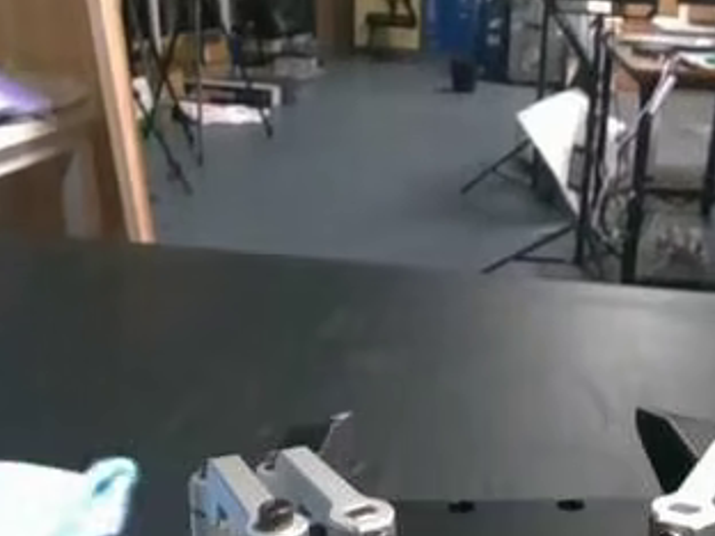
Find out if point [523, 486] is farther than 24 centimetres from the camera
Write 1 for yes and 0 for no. 1
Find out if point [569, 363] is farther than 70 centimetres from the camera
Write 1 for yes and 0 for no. 0
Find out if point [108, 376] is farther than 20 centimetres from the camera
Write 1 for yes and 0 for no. 1
